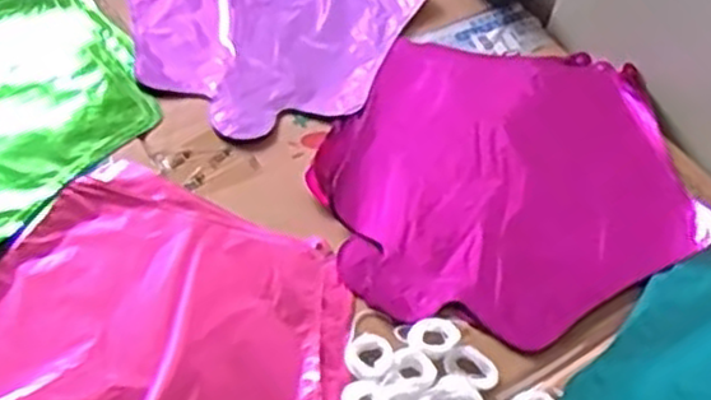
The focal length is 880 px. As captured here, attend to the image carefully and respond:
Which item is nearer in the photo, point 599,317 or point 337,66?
point 599,317

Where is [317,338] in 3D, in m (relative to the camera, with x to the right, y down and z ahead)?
(-0.022, 0.079, 0.505)

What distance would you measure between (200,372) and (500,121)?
0.953ft

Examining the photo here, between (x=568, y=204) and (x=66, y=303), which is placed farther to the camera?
(x=568, y=204)

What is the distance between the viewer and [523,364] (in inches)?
20.42

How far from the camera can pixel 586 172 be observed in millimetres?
616

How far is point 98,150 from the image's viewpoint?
0.571 meters

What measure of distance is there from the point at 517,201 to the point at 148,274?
0.246 meters

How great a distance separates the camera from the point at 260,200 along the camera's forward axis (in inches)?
22.31

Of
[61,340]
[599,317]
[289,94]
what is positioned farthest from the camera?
[289,94]

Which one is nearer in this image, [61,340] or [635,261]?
[61,340]

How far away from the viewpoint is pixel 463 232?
0.569 meters

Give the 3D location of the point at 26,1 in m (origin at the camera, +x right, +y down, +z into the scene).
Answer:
(-0.248, -0.150, 0.640)

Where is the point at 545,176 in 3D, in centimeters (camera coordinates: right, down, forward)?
(12.7, -1.6, 61.3)

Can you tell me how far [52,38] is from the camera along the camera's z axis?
622mm

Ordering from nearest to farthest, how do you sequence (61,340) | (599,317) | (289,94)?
(61,340) → (599,317) → (289,94)

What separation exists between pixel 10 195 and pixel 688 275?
0.424m

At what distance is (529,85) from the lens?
67.8cm

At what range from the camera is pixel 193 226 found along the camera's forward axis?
0.542 metres

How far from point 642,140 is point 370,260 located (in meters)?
0.232

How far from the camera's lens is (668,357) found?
530 mm

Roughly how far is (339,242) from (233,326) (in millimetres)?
89

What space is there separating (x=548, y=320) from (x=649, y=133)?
19.1 centimetres
